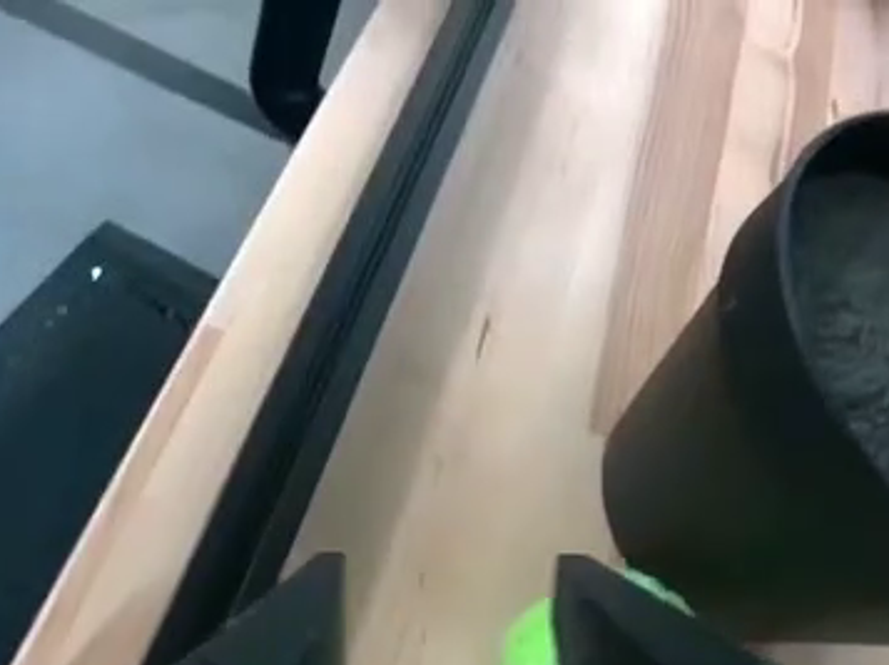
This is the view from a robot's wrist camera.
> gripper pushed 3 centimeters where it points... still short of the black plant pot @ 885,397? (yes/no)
Yes
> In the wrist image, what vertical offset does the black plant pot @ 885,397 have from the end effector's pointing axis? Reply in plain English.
The black plant pot @ 885,397 is 1.2 centimeters up.
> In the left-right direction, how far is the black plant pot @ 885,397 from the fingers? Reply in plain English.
From here, 8.7 centimeters to the right.
